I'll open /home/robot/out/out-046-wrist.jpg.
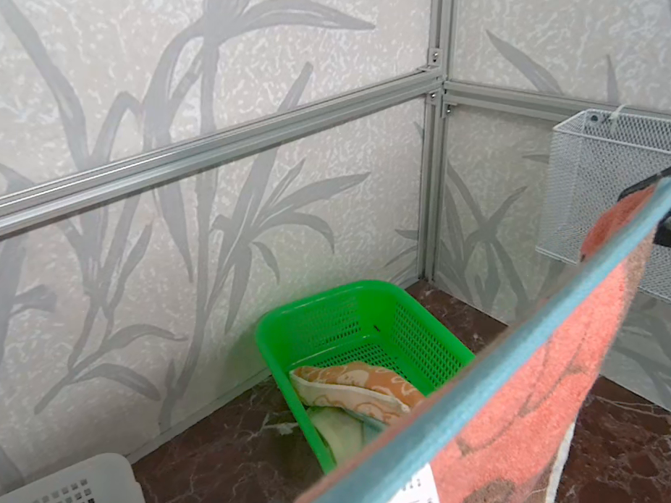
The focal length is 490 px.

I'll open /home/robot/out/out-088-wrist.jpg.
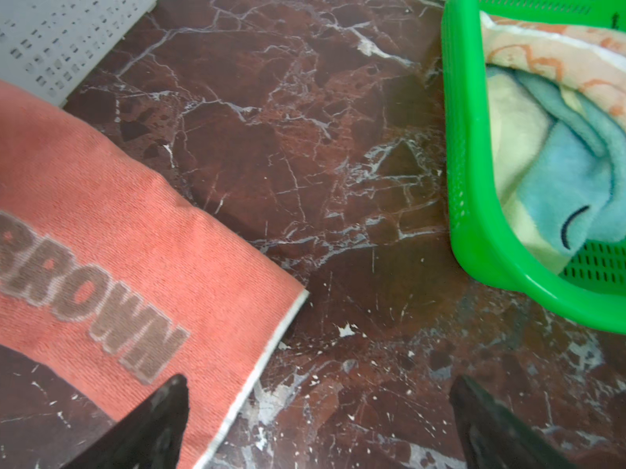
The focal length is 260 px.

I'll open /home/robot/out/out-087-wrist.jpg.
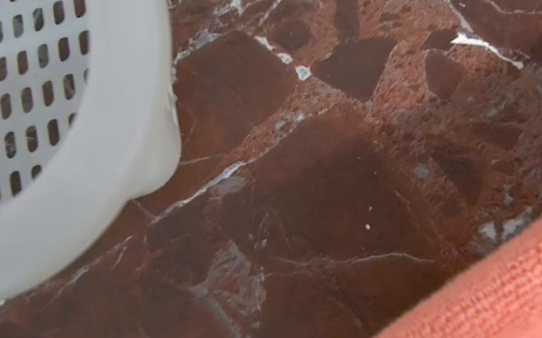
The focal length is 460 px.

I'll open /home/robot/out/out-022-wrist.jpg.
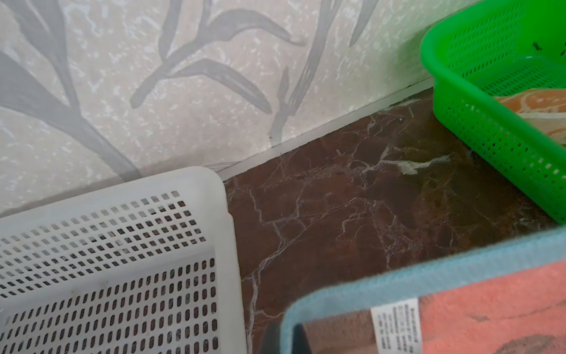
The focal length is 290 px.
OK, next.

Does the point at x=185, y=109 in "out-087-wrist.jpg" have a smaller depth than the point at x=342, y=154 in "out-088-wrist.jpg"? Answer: Yes.
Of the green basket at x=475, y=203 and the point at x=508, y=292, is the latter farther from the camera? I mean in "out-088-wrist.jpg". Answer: Yes.
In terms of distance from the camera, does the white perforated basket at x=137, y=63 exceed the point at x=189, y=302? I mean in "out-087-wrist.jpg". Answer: No.
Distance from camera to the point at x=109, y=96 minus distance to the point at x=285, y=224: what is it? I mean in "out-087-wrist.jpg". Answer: -9.6 centimetres.
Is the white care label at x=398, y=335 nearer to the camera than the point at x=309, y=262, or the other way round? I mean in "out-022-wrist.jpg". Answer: The white care label at x=398, y=335.
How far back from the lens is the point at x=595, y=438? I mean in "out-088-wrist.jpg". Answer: 18.6 centimetres.
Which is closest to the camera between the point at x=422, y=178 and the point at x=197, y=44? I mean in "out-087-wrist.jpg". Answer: The point at x=422, y=178.
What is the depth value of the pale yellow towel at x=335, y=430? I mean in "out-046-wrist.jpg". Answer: 65.7 centimetres.
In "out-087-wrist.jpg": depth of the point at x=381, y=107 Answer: 17.5 centimetres.
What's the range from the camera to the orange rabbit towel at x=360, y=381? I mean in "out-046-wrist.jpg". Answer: 66.7 centimetres.
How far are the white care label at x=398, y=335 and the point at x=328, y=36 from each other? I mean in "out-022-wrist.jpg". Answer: 34.2 centimetres.
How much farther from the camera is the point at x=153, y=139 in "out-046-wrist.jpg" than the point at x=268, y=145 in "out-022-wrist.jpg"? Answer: 14.8 centimetres.
